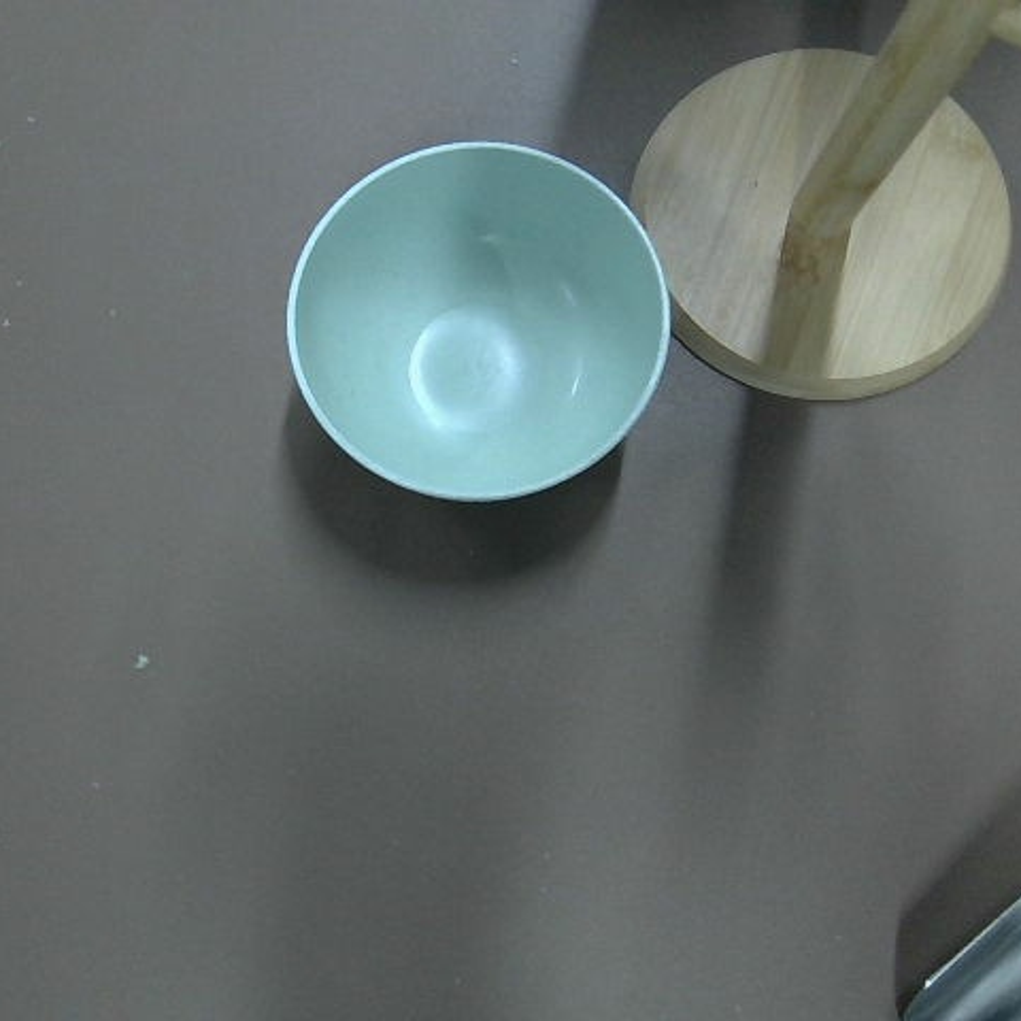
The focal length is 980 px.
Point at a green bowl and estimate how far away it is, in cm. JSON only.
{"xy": [477, 307], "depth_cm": 39.3}
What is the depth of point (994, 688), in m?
0.360
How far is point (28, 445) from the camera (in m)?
0.404
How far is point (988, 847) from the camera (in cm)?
34.9
